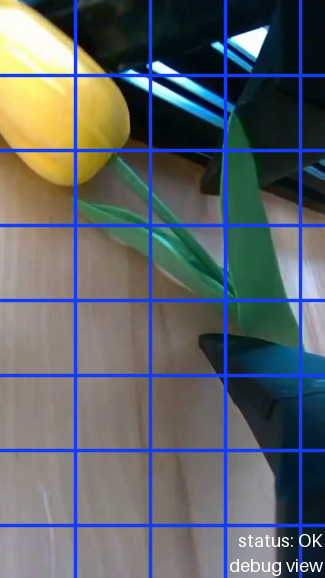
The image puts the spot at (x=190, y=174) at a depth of 150 mm.
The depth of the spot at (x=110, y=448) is 96 mm.
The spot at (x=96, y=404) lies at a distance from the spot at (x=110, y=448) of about 15 mm.
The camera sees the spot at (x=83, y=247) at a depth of 112 mm.
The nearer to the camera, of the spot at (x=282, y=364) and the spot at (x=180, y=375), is the spot at (x=282, y=364).
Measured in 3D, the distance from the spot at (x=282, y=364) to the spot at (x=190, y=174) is 111 mm.
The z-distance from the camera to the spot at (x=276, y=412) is 53 mm.
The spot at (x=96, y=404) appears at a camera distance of 99 mm.
